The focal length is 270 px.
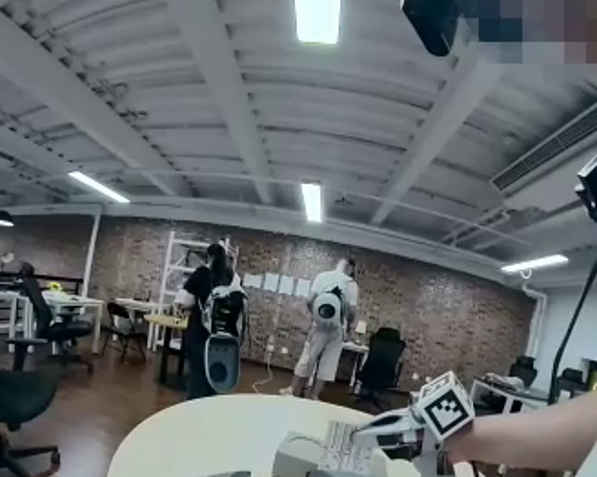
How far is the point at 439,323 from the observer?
4.18 meters

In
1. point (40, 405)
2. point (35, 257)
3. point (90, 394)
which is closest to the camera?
point (40, 405)

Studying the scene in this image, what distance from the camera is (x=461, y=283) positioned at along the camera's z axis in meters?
4.33

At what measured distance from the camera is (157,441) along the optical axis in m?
0.46

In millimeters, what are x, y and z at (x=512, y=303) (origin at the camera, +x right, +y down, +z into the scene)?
(3788, 868, 4216)

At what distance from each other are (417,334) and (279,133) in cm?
353.9

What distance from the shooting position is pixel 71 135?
125.82 inches

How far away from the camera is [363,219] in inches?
177.15

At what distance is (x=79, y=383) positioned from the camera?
1.89 meters

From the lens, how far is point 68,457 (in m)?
0.90

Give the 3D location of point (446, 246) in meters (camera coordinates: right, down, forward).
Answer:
(2.324, 0.029, 4.221)

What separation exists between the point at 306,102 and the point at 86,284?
16.194 feet

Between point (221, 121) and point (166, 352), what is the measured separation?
8.427 ft

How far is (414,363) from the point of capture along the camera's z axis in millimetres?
4034

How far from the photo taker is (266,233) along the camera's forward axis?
4.54 m

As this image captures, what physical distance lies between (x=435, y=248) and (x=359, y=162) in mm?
2041

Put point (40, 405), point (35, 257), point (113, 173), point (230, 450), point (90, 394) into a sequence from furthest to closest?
point (35, 257) → point (113, 173) → point (90, 394) → point (40, 405) → point (230, 450)

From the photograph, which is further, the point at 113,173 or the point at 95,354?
the point at 113,173

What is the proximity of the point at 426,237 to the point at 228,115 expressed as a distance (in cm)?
357.9

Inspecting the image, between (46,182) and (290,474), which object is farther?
(46,182)

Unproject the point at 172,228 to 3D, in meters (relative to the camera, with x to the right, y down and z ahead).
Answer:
(-2.204, -0.263, 4.684)

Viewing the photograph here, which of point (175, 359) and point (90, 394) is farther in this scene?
point (175, 359)

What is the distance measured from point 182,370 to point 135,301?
1.73 metres
